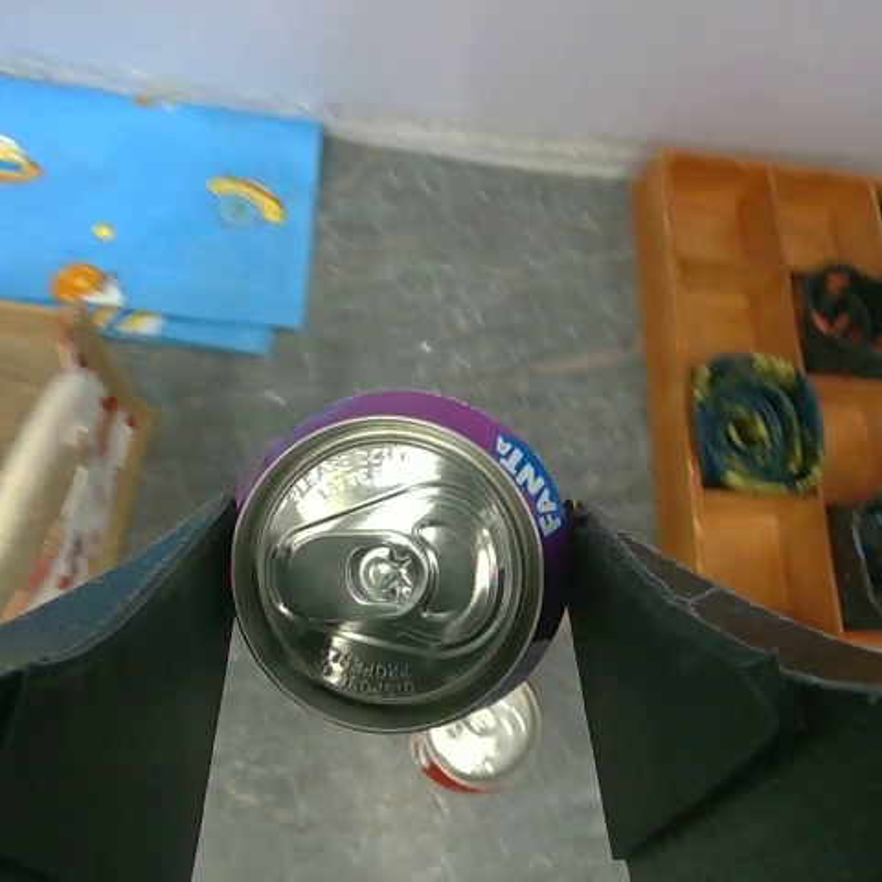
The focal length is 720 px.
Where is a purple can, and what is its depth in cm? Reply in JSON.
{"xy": [401, 541], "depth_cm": 11.9}
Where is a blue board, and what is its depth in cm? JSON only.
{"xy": [160, 212], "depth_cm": 48.3}
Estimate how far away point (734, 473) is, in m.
0.442
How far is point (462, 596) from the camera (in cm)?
11.9
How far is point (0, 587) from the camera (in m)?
0.215
